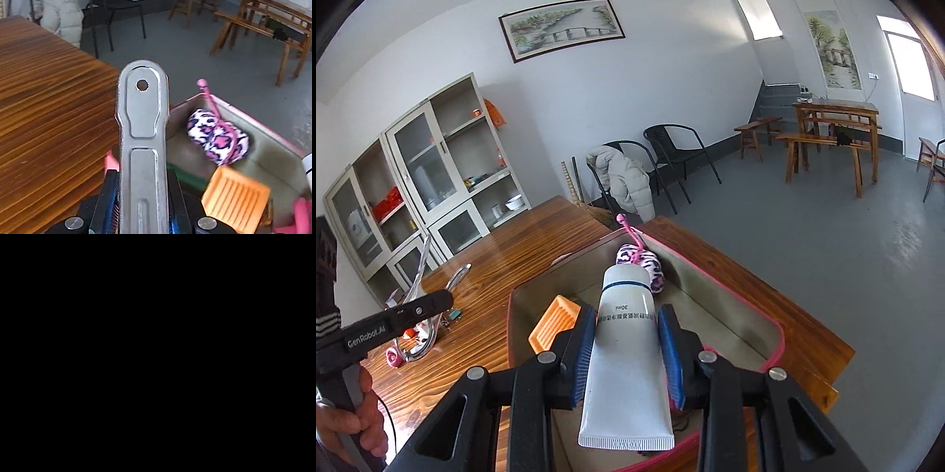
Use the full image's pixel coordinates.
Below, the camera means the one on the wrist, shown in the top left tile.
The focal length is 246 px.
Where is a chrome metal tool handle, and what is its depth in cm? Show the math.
Position in the image: (143, 171)
Endpoints: (120, 194), (167, 194)
Size in the image = 167 - 120 = 47 px
Physical size ~ 1.7 cm
Distance = focal length * physical size / size in the image = 246 * 1.7 / 47 = 8.9 cm
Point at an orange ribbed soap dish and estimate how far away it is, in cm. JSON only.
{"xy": [235, 200], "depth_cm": 18.4}
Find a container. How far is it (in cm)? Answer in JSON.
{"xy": [273, 134], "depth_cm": 27.0}
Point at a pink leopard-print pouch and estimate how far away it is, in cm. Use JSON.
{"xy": [217, 137], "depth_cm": 28.3}
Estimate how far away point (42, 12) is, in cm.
164.1
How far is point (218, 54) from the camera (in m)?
2.472
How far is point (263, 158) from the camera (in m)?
0.291
